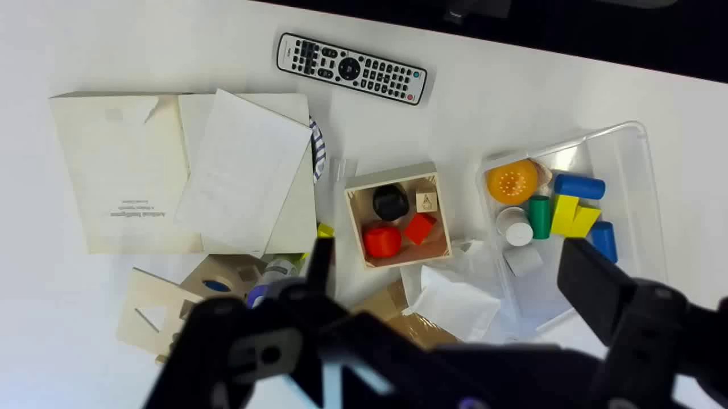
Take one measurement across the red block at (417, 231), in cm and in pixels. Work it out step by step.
True span ≈ 4.6 cm
Edges: (411, 240), (428, 215)
Span in pixels = √((428 - 411)² + (240 - 215)²) = 30 px
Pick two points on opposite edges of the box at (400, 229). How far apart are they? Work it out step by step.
True span ≈ 14.2 cm
Edges: (388, 170), (407, 264)
Span in pixels = √((407 - 388)² + (264 - 170)²) = 96 px
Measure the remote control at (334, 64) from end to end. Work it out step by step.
True span ≈ 20.5 cm
Edges: (278, 49), (424, 88)
Span in pixels = √((424 - 278)² + (88 - 49)²) = 151 px
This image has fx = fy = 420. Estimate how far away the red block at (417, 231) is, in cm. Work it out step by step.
Depth = focal length · true span / span in pixels = 420 · 4.6 / 30 = 64.4 cm
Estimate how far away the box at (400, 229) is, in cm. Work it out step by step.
Depth = focal length · true span / span in pixels = 420 · 14.2 / 96 = 62.1 cm
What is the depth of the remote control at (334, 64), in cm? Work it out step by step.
Depth = focal length · true span / span in pixels = 420 · 20.5 / 151 = 57.0 cm
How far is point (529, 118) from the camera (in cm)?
60.3
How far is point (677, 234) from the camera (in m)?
0.64
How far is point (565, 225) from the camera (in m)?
0.62
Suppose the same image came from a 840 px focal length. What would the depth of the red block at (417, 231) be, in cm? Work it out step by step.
Depth = focal length · true span / span in pixels = 840 · 4.6 / 30 = 128.8 cm
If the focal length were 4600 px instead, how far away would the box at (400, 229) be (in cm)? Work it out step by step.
Depth = focal length · true span / span in pixels = 4600 · 14.2 / 96 = 680.4 cm
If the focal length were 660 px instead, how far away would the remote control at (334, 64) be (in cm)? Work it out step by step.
Depth = focal length · true span / span in pixels = 660 · 20.5 / 151 = 89.6 cm
